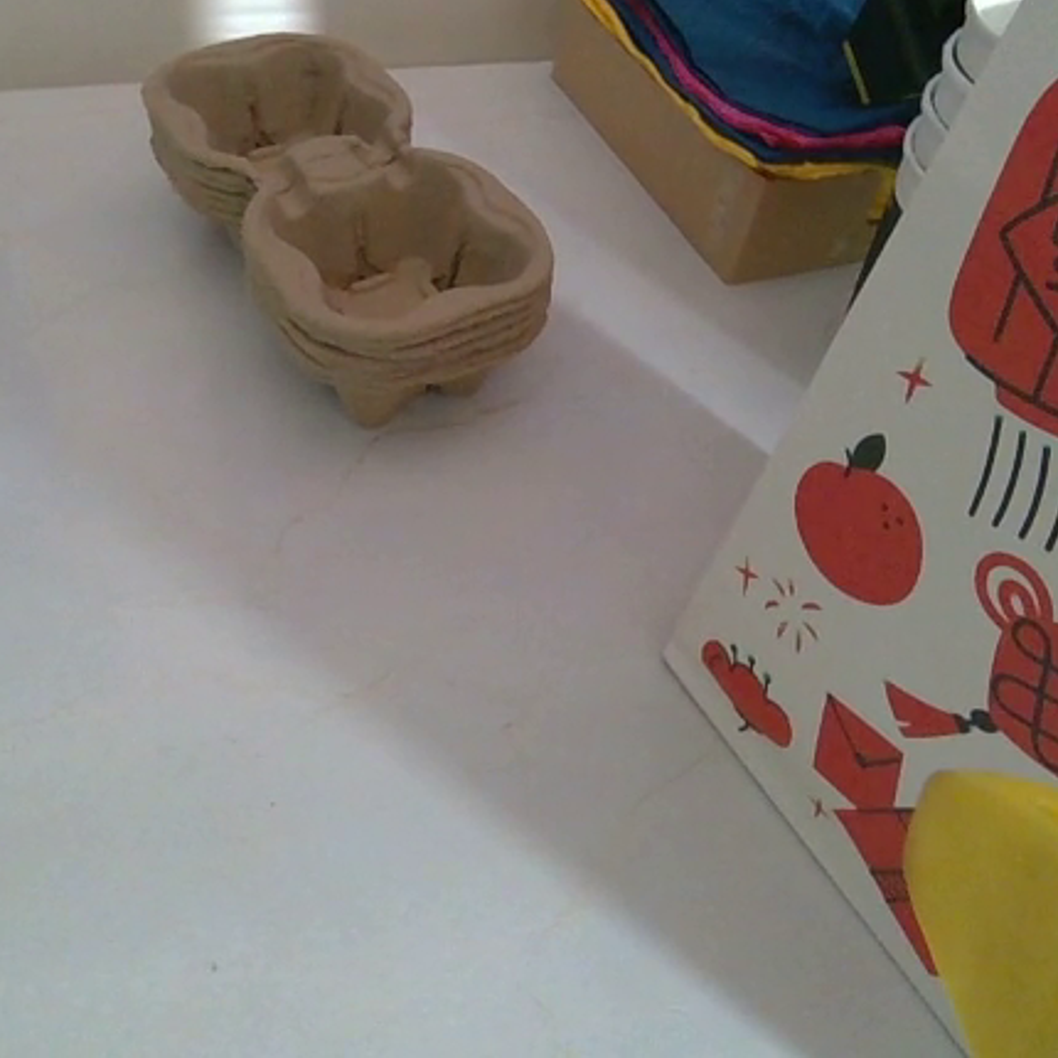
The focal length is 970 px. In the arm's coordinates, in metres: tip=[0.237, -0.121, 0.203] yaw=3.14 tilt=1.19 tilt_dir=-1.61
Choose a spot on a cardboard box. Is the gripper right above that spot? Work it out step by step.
Cardboard box: at (761, 227)
Going straight down, the gripper lands: below the image
Gap right in the image ≈ 0.171 m
Gap up in the image ≈ 0.335 m
Image right, in the arm's axes = (cos(yaw), sin(yaw)) = (cos(3.14), sin(3.14)) = (-1.000, 0.002)
Image up, in the arm's axes = (-sin(yaw), cos(yaw)) = (-0.002, -1.000)
Move = gap right · image right + gap up · image up = 0.171 · (-1.000, 0.002) + 0.335 · (-0.002, -1.000) = (-0.172, -0.335) m
New position = tip + move = (0.237, -0.121) + (-0.172, -0.335) = (0.065, -0.456) m
Distance to move = √((-0.172)² + (-0.335)²) = 0.377 m
Lined up (within 0.02 m)? 0.377 ≥ 0.02, so no
